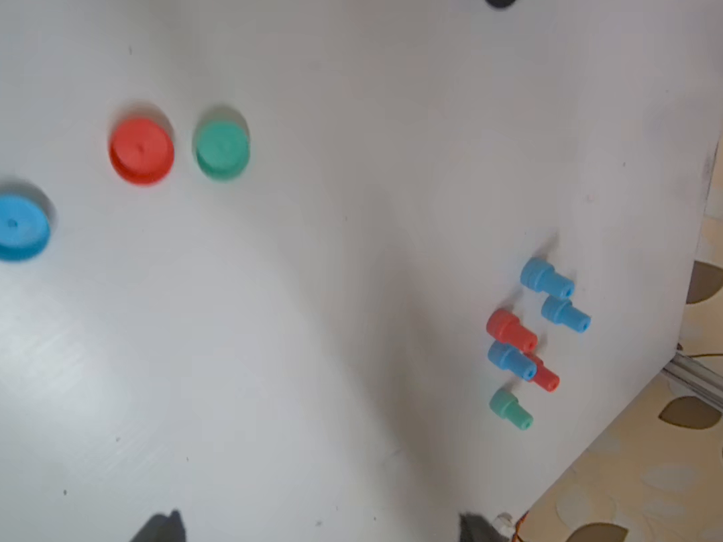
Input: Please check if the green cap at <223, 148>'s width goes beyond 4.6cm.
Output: no
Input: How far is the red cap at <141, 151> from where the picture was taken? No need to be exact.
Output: 20cm
